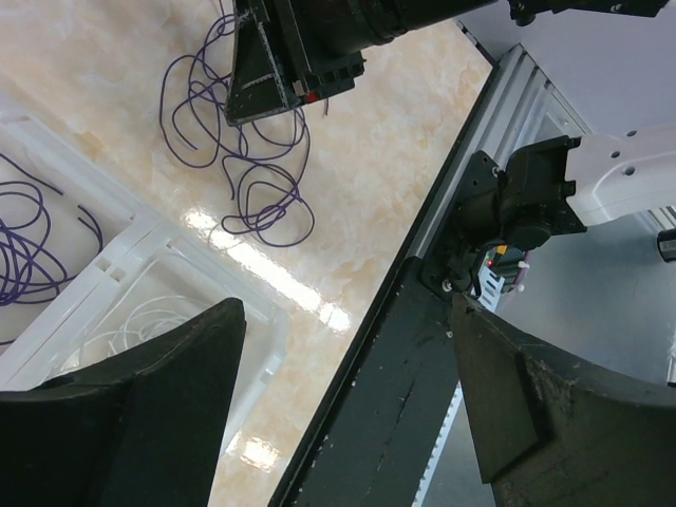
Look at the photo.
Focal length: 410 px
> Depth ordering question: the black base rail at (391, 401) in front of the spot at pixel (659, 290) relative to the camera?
yes
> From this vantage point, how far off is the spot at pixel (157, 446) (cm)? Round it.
Estimated at 8cm.
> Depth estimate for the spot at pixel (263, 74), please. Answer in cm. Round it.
Approximately 28cm.
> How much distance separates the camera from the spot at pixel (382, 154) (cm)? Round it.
Roughly 45cm from the viewpoint.
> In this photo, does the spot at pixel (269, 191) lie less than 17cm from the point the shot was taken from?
no
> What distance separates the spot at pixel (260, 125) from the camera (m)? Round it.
Roughly 0.39m.
